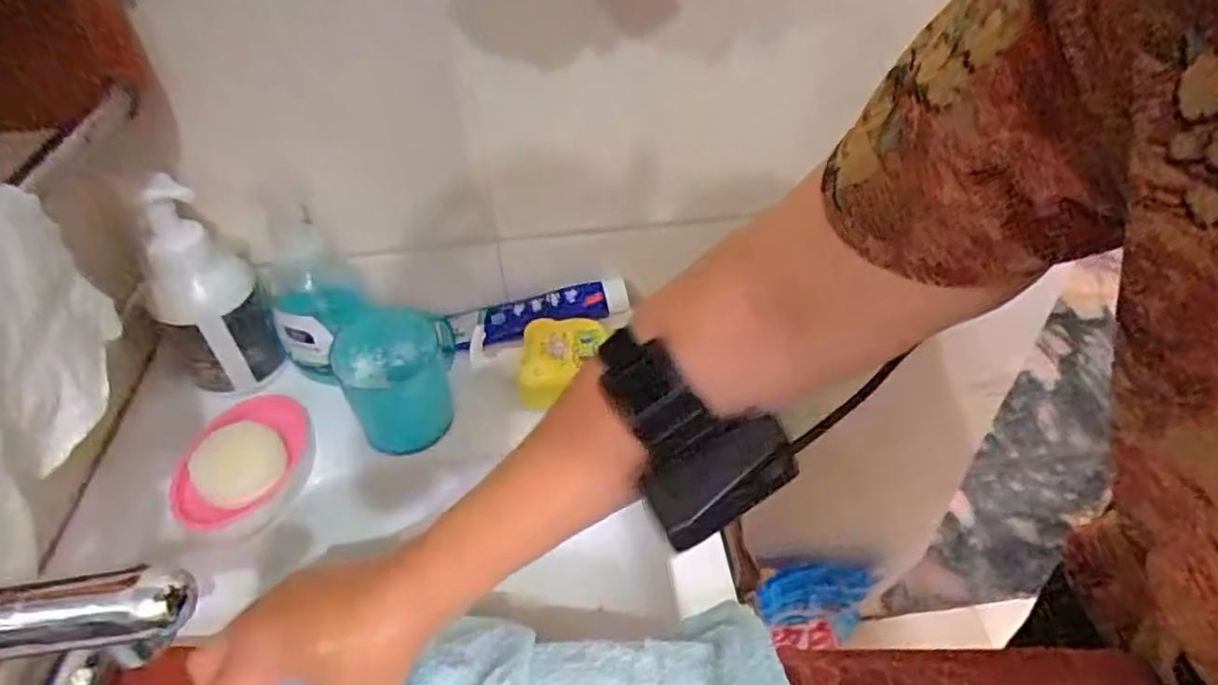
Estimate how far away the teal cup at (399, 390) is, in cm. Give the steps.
Edge pixels: (391, 306), (391, 455)
Real span ≈ 12.2 cm
Span in pixels = 455 − 306 = 149 px
Focal length ≈ 690 px
Distance = focal length × real span / span in pixels = 690 × 12.2 / 149 = 56.5 cm
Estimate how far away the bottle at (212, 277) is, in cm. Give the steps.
Edge pixels: (147, 181), (268, 379)
Real span ≈ 18.6 cm
Span in pixels = √((268 − 147)² + (379 − 181)²) = 232 px
Distance = focal length × real span / span in pixels = 690 × 18.6 / 232 = 55.3 cm
